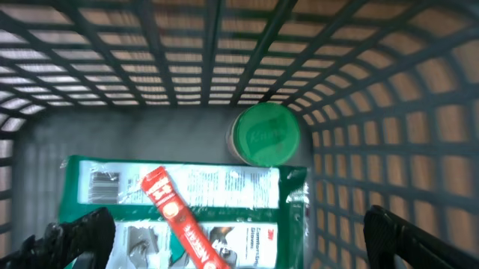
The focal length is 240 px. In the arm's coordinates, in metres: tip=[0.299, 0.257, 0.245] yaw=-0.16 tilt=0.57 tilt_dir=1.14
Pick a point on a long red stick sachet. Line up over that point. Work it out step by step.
Long red stick sachet: pixel (157, 186)
Spot straight below the gripper: (209, 177)
Offset right in the image ≈ -0.062 m
Offset up in the image ≈ -0.010 m
Image right, in the arm's axes = (cos(yaw), sin(yaw)) = (cos(-0.16), sin(-0.16)) = (0.987, -0.159)
Image up, in the arm's axes = (-sin(yaw), cos(yaw)) = (0.159, 0.987)
Move = offset right · image right + offset up · image up = -0.062 · (0.987, -0.159) + (-0.010) · (0.159, 0.987) = (-0.063, 0.000) m
New position = tip + move = (0.299, 0.257) + (-0.063, 0.000) = (0.236, 0.257) m
Length of the move = √((-0.063)² + 0.000²) = 0.063 m
Lined up before moving (within 0.02 m)? 0.063 ≥ 0.02, so no
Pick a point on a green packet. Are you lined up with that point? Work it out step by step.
Green packet: pixel (232, 193)
Spot straight below the gripper: (209, 177)
Offset right in the image ≈ 0.028 m
Offset up in the image ≈ -0.020 m
Image right, in the arm's axes = (cos(yaw), sin(yaw)) = (cos(-0.16), sin(-0.16)) = (0.987, -0.159)
Image up, in the arm's axes = (-sin(yaw), cos(yaw)) = (0.159, 0.987)
Move = offset right · image right + offset up · image up = 0.028 · (0.987, -0.159) + (-0.020) · (0.159, 0.987) = (0.024, -0.024) m
New position = tip + move = (0.299, 0.257) + (0.024, -0.024) = (0.323, 0.233) m
Length of the move = √(0.024² + (-0.024)²) = 0.034 m
Lined up (within 0.02 m)? 0.034 ≥ 0.02, so no
